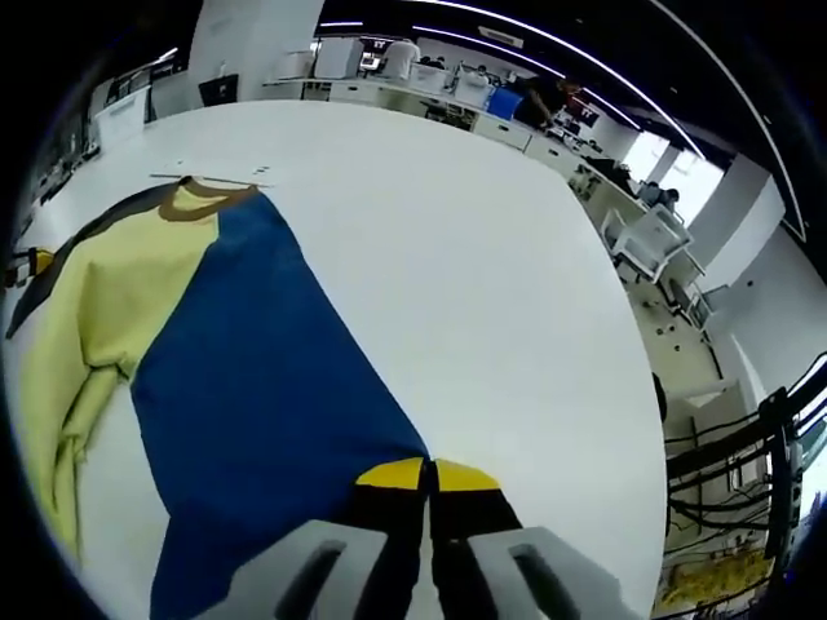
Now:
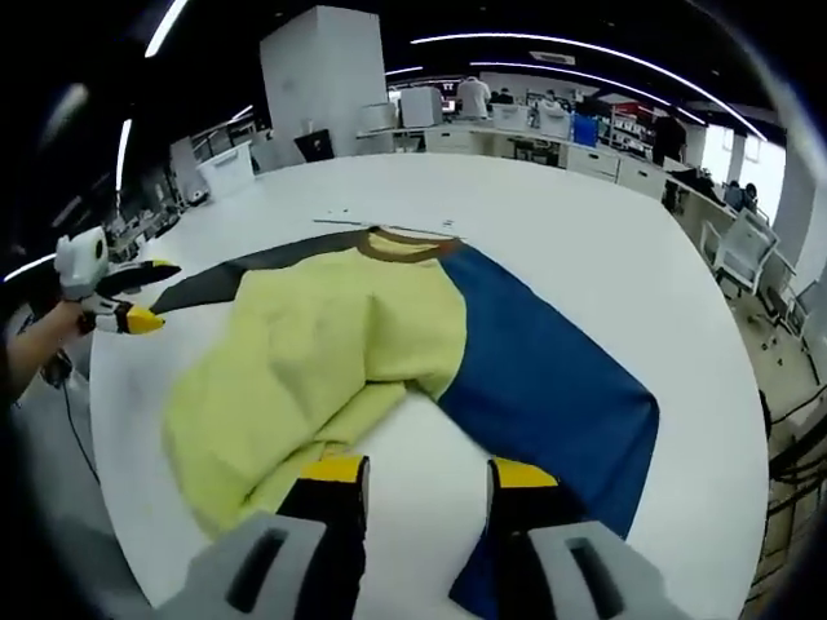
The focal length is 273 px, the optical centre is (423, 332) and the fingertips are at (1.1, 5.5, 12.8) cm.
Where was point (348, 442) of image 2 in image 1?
[84, 436]
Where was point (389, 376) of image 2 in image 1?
[100, 360]
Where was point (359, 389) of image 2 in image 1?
[87, 375]
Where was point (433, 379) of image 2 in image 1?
[124, 363]
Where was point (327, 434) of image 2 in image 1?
[71, 427]
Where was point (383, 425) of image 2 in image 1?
[101, 416]
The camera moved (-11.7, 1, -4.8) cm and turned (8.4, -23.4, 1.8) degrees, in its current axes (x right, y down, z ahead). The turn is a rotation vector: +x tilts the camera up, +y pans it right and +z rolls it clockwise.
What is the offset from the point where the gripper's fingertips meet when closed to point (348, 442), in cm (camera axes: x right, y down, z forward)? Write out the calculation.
In image 1: (84, 436)
Lens distortion: too large to triangulate
Estimated depth ≈ 16.3 cm
Right of the camera ≈ -4.9 cm
Down from the camera ≈ 7.1 cm
Offset = (right, down, depth) - fingertips = (-4.9, 7.1, 16.3) - (1.1, 5.5, 12.8) = (-6.0, 1.6, 3.5) cm
Is that point where the fingertips would close? no
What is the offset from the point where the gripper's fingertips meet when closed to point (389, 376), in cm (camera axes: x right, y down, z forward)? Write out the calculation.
In image 1: (100, 360)
Lens distortion: too large to triangulate
Estimated depth ≈ 18.6 cm
Right of the camera = (x - centre x) × depth / focal length = (389 - 423) × 18.6 / 273 = -2.3 cm
Down from the camera = (y - centre y) × depth / focal length = (376 - 332) × 18.6 / 273 = 3.0 cm
Offset = (right, down, depth) - fingertips = (-2.3, 3.0, 18.6) - (1.1, 5.5, 12.8) = (-3.4, -2.5, 5.8) cm
Is that point where the fingertips would close? no
